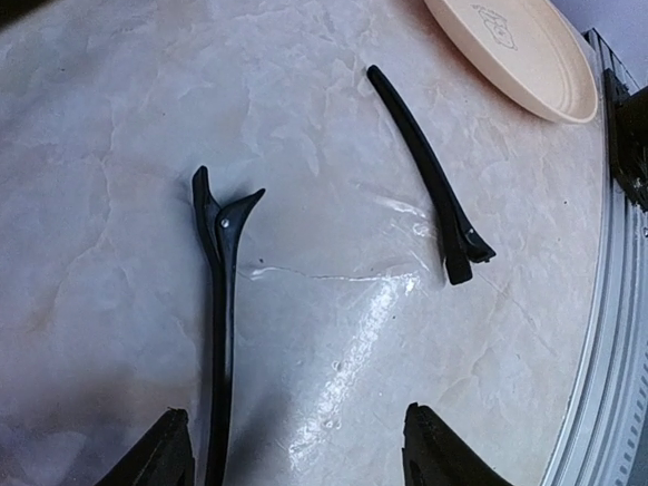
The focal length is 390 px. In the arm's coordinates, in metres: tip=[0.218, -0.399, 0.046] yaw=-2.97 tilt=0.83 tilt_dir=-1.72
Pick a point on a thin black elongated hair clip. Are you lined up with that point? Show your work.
Thin black elongated hair clip: pixel (463, 246)
Spot straight below the gripper: (261, 411)
Offset right in the image ≈ 0.088 m
Offset up in the image ≈ 0.064 m
Image right, in the arm's axes = (cos(yaw), sin(yaw)) = (cos(-2.97), sin(-2.97)) = (-0.985, -0.171)
Image up, in the arm's axes = (-sin(yaw), cos(yaw)) = (0.171, -0.985)
Move = offset right × image right + offset up × image up = 0.088 × (-0.985, -0.171) + 0.064 × (0.171, -0.985) = (-0.076, -0.078) m
Target = tip + move = (0.218, -0.399) + (-0.076, -0.078) = (0.142, -0.477) m
Length of the move = √((-0.076)² + (-0.078)²) = 0.109 m
Lined up (within 0.02 m)? 0.109 ≥ 0.02, so no
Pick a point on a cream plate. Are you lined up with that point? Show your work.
Cream plate: pixel (490, 10)
Spot straight below the gripper: (261, 411)
Offset right in the image ≈ 0.189 m
Offset up in the image ≈ 0.278 m
Image right, in the arm's axes = (cos(yaw), sin(yaw)) = (cos(-2.97), sin(-2.97)) = (-0.985, -0.171)
Image up, in the arm's axes = (-sin(yaw), cos(yaw)) = (0.171, -0.985)
Move = offset right × image right + offset up × image up = 0.189 × (-0.985, -0.171) + 0.278 × (0.171, -0.985) = (-0.139, -0.306) m
Target = tip + move = (0.218, -0.399) + (-0.139, -0.306) = (0.079, -0.705) m
Length of the move = √((-0.139)² + (-0.306)²) = 0.336 m
Lined up (within 0.02 m)? 0.336 ≥ 0.02, so no
